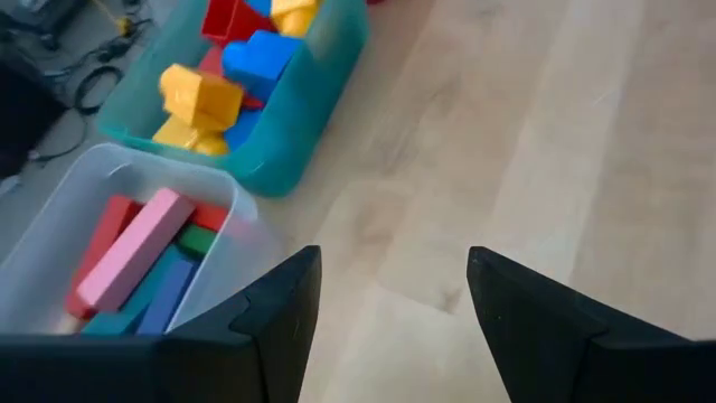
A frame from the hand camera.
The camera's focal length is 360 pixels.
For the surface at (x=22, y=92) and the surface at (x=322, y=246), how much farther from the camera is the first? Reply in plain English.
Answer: My estimate is 1459 mm.
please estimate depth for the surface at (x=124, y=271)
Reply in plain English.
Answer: Looks like 202 mm.
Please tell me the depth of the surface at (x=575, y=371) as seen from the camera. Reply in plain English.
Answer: It's 61 mm away.
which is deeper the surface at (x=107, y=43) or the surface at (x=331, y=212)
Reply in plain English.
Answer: Farther: the surface at (x=107, y=43)
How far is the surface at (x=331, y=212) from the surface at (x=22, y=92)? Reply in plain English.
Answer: Just about 2200 mm.
